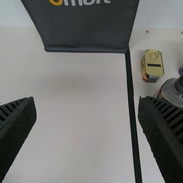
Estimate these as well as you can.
- the surface at 51,55 farther than the yellow-topped can near 153,64 by: 7.8 centimetres
- 3D dist the yellow-topped can near 153,64 to the black-lidded jar near 177,91: 17.7 centimetres
- depth to the black-lidded jar near 177,91: 30.9 centimetres
- the surface at 11,21 or the surface at 29,153 farther away: the surface at 11,21
- the surface at 122,103 z-depth: 46.1 centimetres
